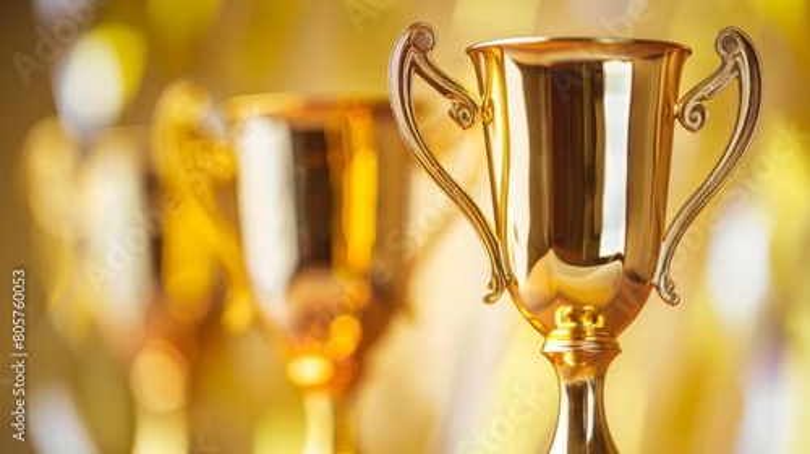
the trophy rim near 582,44 depth (from camera) (centimeters) = 95.3
lens-to-scroll ornament on handle near 460,114 distance (centimeters) = 97.6
the surface at 668,316 distance to camera (centimeters) = 108.6
